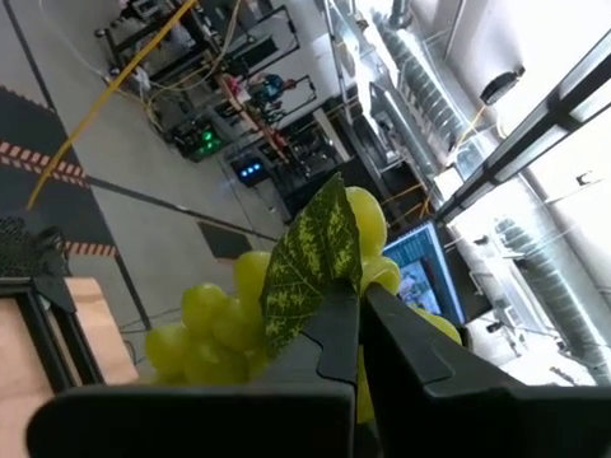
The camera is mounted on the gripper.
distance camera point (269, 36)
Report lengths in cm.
Approx. 463.7 cm
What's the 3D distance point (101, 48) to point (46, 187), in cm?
Approx. 240.7 cm
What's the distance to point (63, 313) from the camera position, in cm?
Approx. 61.5 cm
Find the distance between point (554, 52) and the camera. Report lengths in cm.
Approx. 285.7 cm
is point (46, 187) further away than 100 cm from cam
Yep
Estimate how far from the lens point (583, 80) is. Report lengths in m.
Approx. 1.465 m
